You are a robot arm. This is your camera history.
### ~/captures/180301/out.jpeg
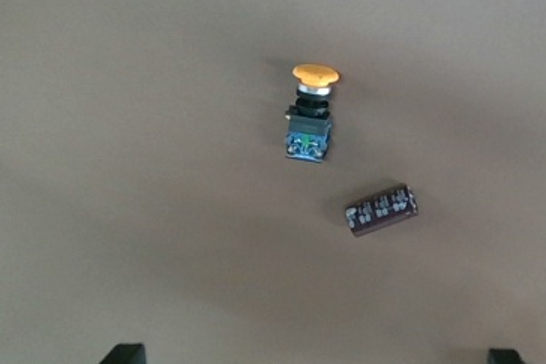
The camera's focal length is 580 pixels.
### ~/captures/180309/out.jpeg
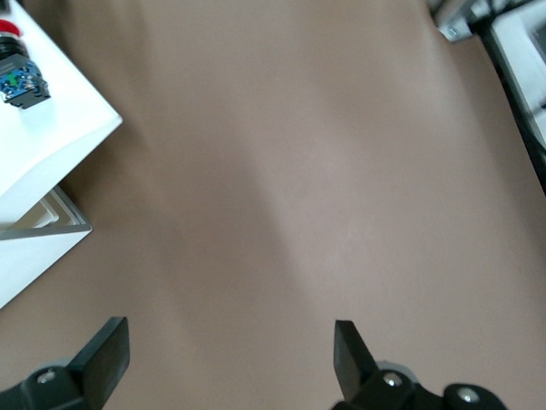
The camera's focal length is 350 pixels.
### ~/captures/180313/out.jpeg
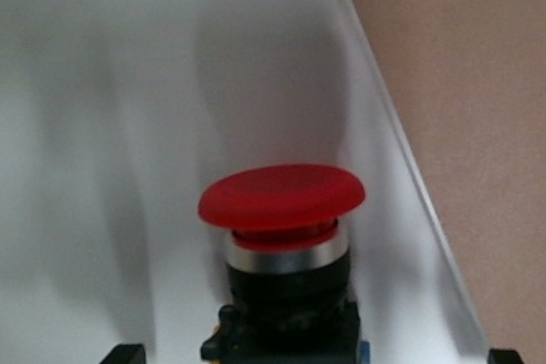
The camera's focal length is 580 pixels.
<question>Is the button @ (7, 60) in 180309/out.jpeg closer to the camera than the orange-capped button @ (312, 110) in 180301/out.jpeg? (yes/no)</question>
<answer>Yes</answer>
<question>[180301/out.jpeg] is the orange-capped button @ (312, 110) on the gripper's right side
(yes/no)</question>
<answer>No</answer>
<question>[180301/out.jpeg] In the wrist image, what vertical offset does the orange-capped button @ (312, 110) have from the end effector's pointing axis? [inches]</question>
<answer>Up 2.2 inches</answer>
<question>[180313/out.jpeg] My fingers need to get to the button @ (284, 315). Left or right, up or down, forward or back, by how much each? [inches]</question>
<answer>Left 0.3 inches, up 1.0 inches, back 1.2 inches</answer>
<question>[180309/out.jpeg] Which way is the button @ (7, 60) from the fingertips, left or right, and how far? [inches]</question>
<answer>Left 8.9 inches</answer>
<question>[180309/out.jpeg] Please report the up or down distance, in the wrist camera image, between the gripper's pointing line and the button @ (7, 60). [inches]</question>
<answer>Up 6.8 inches</answer>
